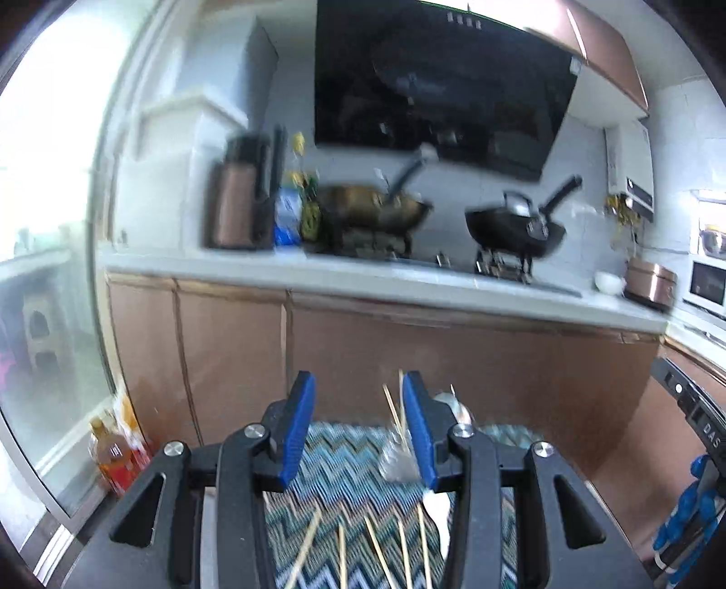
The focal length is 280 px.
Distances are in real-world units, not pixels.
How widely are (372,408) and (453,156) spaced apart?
90.5 cm

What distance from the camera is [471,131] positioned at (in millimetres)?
795

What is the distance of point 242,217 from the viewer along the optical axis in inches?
20.01

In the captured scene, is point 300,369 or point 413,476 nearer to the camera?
point 413,476

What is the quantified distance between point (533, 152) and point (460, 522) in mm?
1167

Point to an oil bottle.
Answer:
[113,453]

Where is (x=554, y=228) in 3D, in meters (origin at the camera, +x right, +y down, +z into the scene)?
(0.504, -0.198, 0.574)

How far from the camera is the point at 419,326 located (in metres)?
0.508

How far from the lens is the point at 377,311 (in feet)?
1.644

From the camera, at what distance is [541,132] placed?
0.710 metres

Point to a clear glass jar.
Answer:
(399, 462)

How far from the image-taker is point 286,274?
1.578 feet

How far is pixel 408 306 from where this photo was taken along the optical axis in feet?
1.629

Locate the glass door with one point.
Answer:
(51,271)

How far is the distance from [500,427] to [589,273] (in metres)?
1.041

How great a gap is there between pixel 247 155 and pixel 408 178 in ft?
1.072

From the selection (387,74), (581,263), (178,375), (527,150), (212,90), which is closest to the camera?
(212,90)

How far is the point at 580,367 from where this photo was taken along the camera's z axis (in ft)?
1.752

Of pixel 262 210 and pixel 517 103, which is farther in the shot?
pixel 517 103

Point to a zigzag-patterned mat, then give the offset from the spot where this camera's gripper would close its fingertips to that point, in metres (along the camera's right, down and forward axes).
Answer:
(344, 470), offset (-0.027, 0.268, 0.315)

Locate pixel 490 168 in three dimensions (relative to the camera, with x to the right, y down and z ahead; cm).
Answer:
(50.9, -53.1, 90.2)
